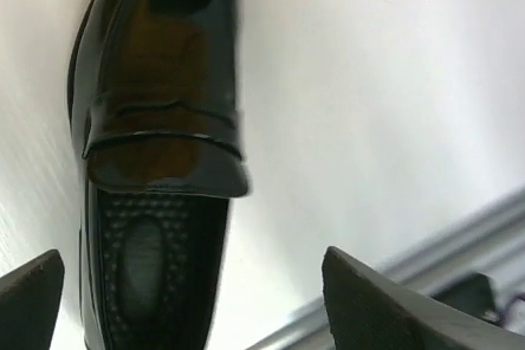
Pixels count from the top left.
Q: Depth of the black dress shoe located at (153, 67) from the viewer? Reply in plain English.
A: That's 0.246 meters.
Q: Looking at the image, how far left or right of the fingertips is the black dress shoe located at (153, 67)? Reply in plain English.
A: Just about 0.020 meters left.
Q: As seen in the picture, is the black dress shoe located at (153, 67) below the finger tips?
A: No.
